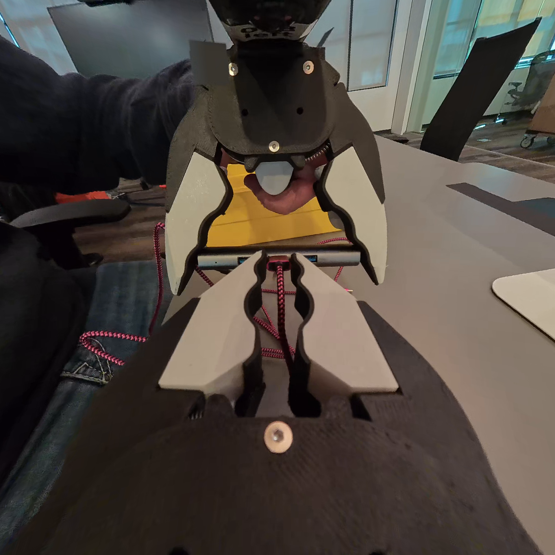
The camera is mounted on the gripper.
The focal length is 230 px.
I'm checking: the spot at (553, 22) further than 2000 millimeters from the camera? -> yes
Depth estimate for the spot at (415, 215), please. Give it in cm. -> 45.1 centimeters
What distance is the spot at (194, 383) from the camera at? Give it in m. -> 0.064 meters
